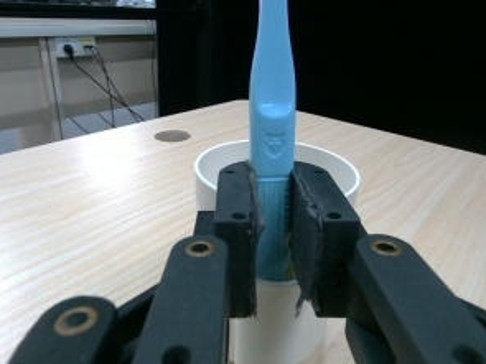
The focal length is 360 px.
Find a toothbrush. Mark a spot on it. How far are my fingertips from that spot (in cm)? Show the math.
Where the fingertips would meet: pixel (272, 190), depth ≈ 11.4 cm
Toothbrush: pixel (272, 79), depth ≈ 9.6 cm
Forward = object depth − fingertip depth = 9.6 − 11.4 = -1.8 cm
Right of the fingertips ≈ -0.2 cm
Down from the fingertips ≈ -3.1 cm
Straight-line distance = √(forward² + right² + down²) = √((-1.8)² + (-0.2)² + (-3.1)²) = 3.6 cm
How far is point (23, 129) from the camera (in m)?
1.392
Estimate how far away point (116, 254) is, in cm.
25.3
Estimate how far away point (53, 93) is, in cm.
139.6
